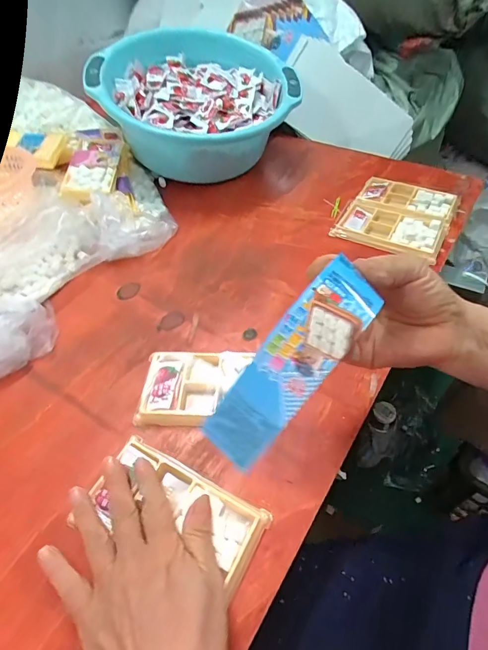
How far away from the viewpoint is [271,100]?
61.2 cm

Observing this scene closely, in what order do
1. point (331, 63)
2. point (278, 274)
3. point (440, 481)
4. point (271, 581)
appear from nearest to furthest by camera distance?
1. point (271, 581)
2. point (278, 274)
3. point (331, 63)
4. point (440, 481)

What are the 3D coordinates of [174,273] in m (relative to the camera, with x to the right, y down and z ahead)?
(-0.088, -0.066, 0.482)

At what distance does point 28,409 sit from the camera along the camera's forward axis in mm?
358

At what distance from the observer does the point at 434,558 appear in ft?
1.152

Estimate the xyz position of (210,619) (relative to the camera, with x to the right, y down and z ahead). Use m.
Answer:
(-0.020, 0.174, 0.224)

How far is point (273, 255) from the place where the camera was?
1.631 feet

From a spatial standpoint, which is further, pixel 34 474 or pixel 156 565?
pixel 34 474

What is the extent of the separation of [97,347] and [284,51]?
2.071 ft

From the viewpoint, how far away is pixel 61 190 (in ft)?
1.693

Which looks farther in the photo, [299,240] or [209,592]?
[299,240]

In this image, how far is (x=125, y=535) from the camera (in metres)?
0.263

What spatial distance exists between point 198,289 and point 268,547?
0.286m

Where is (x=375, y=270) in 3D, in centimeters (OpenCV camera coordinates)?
(8.0, -3.3, 23.0)

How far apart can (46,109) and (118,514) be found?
0.661 meters

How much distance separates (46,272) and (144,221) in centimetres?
13.6

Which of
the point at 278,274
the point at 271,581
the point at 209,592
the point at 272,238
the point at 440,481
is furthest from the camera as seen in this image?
the point at 440,481

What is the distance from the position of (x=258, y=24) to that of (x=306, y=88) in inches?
5.28

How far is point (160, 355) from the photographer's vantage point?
1.268ft

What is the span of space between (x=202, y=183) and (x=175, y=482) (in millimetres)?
463

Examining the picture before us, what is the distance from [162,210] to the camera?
1.811 feet

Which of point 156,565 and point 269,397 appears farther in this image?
point 156,565

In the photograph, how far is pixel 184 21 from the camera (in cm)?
78.3
